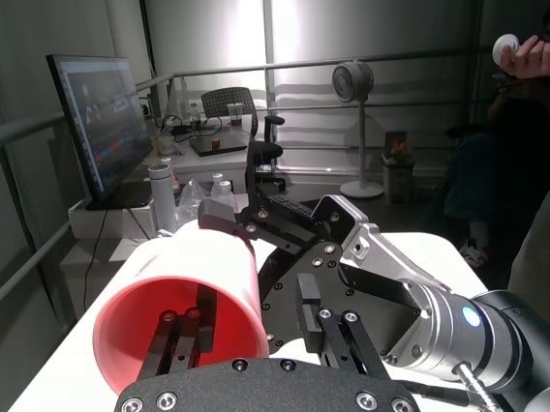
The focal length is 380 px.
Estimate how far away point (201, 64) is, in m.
3.341
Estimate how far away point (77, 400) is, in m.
0.433
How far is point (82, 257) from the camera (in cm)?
112.4
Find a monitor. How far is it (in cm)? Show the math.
Pixel: (99, 98)
Edges: (86, 57), (124, 176)
Span in pixels = √((124 − 86)² + (176 − 57)²) = 125 px
Real span ≈ 36.0 cm
Distance = focal length × real span ÷ span in pixels = 380 × 36.0 ÷ 125 = 109.4 cm
